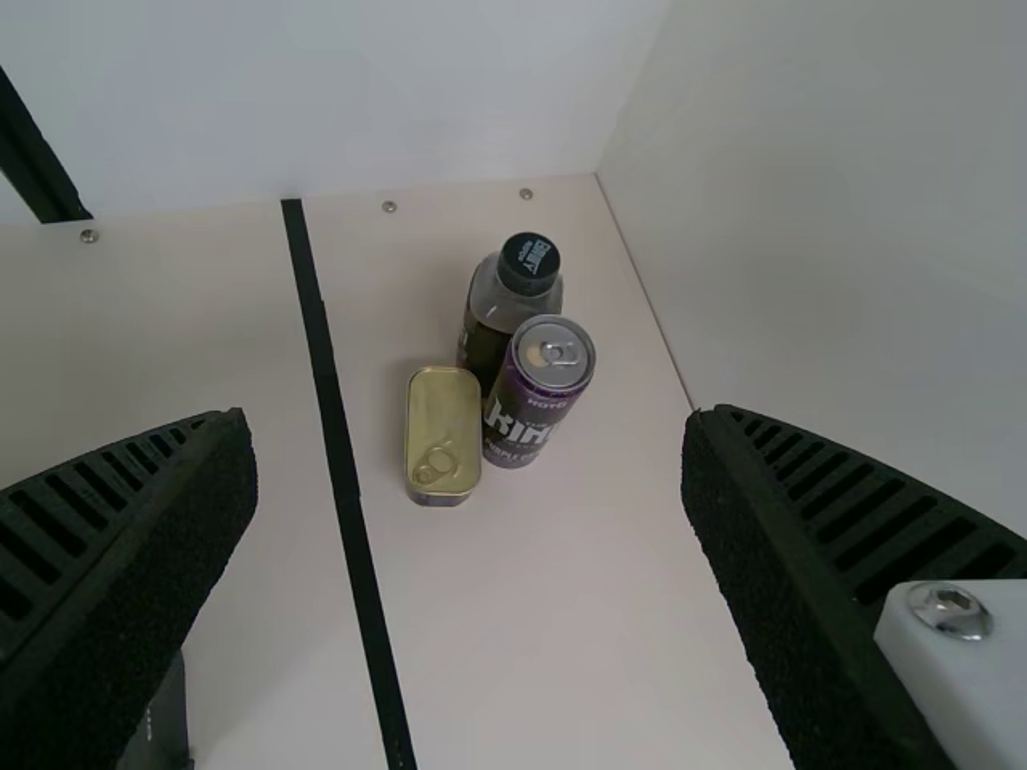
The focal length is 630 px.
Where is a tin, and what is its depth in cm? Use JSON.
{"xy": [440, 433], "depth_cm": 47.1}
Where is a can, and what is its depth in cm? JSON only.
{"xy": [538, 395], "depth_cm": 39.4}
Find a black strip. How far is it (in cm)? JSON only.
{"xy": [344, 482], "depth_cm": 48.8}
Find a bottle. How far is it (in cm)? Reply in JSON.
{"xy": [503, 313], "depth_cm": 43.0}
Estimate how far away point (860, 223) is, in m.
0.380
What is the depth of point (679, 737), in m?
0.456
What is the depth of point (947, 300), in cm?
33.7
